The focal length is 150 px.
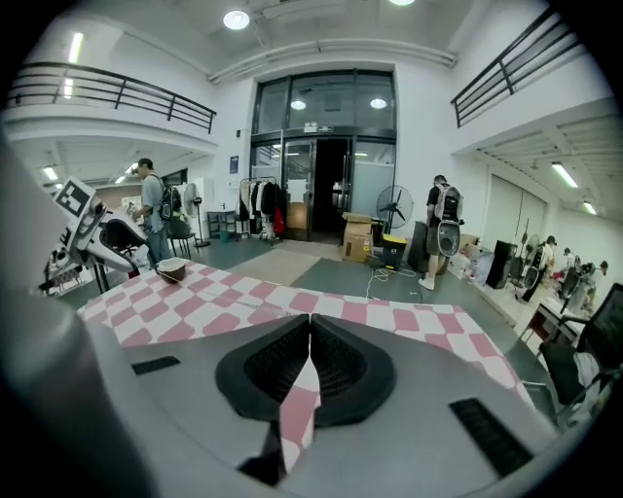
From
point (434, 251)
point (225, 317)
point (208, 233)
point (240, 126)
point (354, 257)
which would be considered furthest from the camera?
point (208, 233)

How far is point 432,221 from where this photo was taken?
162.4cm

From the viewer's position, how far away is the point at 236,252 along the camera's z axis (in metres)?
2.763

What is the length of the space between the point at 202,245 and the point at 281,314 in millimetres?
3582

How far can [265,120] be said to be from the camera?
3.109 meters

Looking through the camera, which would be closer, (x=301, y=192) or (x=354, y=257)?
(x=354, y=257)

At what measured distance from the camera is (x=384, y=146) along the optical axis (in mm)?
2709

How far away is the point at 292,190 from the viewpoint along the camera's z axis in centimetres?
339.2

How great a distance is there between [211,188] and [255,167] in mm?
1377

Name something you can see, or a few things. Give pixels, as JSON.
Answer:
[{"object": "cup", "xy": [171, 268]}]

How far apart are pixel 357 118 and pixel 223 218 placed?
4089mm

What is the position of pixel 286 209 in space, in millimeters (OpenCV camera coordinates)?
(-645, -871, 3549)

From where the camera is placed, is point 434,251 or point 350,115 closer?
point 434,251

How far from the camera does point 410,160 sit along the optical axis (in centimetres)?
236.3

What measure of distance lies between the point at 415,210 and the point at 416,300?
6.080 ft

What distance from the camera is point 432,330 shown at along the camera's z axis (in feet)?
0.892

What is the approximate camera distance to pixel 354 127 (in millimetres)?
2653

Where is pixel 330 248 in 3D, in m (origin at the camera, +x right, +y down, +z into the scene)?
(0.391, 0.081, 3.238)
